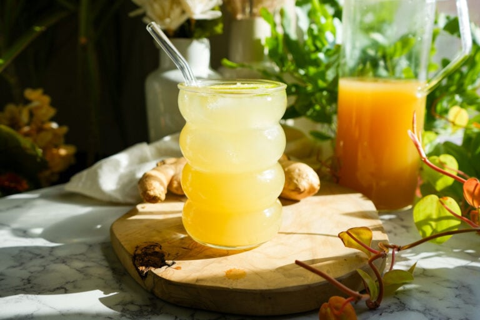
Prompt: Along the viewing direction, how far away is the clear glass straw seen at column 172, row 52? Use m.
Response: 0.539 m

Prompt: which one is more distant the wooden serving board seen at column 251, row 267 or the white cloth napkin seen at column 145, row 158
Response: The white cloth napkin

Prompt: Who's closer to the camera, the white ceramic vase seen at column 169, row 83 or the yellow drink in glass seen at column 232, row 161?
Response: The yellow drink in glass

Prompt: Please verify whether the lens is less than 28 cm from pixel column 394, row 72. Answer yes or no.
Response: No

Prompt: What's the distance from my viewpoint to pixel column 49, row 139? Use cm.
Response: 76.7 cm

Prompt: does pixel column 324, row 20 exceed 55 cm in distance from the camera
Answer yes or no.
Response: Yes

